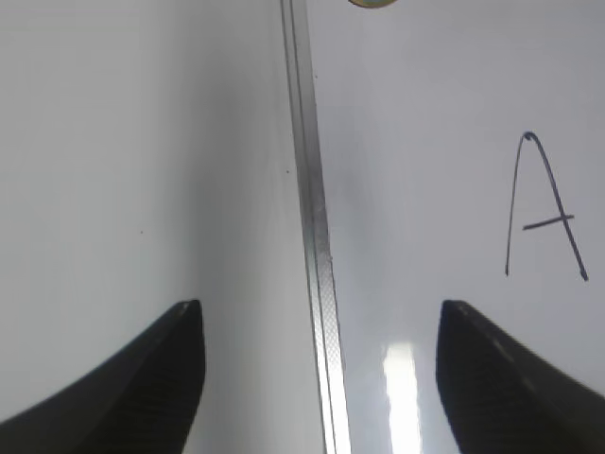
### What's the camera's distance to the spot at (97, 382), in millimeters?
about 79 mm

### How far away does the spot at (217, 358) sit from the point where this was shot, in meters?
about 0.323 m

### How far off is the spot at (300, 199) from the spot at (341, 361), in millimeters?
about 115 mm

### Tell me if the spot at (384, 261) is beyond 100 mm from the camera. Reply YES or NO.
YES

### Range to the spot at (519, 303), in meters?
about 0.315 m

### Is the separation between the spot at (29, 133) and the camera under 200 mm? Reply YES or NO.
NO

